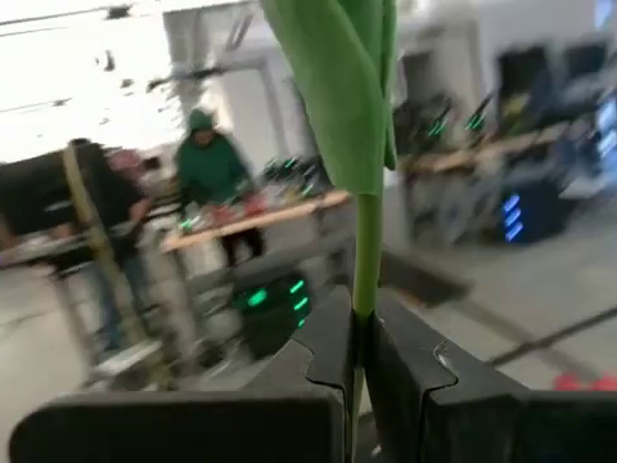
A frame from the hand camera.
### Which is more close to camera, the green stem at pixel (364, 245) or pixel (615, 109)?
The green stem at pixel (364, 245).

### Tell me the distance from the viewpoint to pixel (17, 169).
Around 7.7ft.

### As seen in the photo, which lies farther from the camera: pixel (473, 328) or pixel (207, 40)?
Pixel (207, 40).

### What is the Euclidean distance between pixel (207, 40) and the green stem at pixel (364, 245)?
Around 13.4ft.

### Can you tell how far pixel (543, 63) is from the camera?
Around 12.6ft.

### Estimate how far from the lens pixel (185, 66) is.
Around 12.0ft.

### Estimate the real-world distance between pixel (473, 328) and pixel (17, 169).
Around 9.2ft.

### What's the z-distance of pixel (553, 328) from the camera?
Around 7.6ft.

